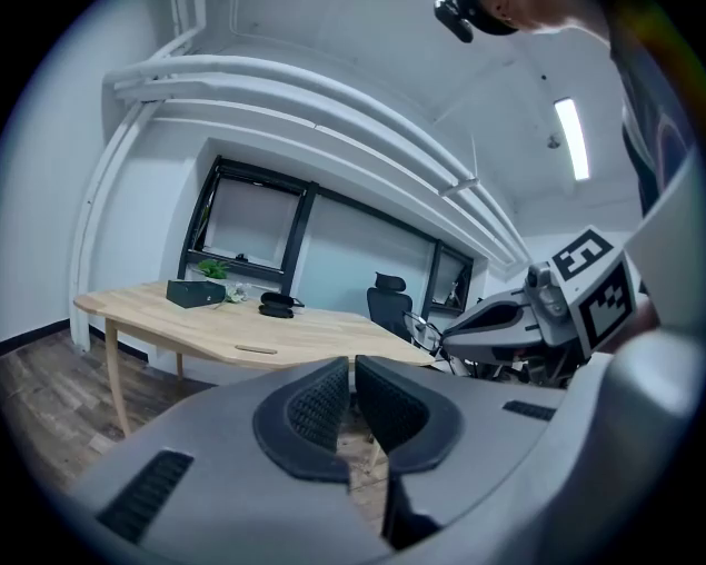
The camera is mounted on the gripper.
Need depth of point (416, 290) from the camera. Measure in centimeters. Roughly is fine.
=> 212 centimeters
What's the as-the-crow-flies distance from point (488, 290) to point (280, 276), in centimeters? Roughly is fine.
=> 305 centimeters
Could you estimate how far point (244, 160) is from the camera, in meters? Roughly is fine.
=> 1.09 meters
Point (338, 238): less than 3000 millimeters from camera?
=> yes
